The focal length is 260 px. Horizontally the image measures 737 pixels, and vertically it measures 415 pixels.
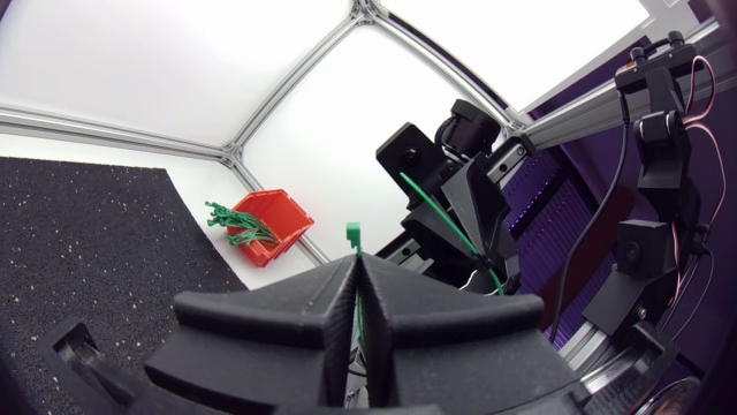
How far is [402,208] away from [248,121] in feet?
2.053

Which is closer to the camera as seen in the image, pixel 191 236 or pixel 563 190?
pixel 191 236

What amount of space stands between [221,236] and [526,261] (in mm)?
2701

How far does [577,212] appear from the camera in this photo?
2103mm

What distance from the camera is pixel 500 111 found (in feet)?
2.399

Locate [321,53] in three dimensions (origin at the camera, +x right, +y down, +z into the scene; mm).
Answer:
(-127, -478, 838)

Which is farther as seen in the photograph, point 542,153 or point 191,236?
point 542,153

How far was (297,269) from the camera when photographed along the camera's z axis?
720mm

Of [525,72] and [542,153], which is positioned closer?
[525,72]

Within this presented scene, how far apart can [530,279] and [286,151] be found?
265.0 centimetres

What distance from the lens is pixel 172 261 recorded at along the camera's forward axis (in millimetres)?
361

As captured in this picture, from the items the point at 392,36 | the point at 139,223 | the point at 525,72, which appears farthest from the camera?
the point at 392,36

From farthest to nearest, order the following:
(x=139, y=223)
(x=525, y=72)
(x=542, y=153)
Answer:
1. (x=542, y=153)
2. (x=525, y=72)
3. (x=139, y=223)

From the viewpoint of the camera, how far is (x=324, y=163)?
0.857m

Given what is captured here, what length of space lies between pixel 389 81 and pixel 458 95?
9.31 inches

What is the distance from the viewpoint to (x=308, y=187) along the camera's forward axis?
86.8 centimetres

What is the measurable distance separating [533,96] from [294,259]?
0.832 m

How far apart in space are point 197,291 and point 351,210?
0.554m

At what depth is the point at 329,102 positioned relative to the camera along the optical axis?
85.3 cm

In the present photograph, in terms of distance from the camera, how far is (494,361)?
3.0 centimetres

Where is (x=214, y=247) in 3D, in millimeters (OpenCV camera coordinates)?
(-306, 127, 490)

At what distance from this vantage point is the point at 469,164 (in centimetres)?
16.4

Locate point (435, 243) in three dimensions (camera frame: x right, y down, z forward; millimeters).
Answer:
(57, 41, 183)
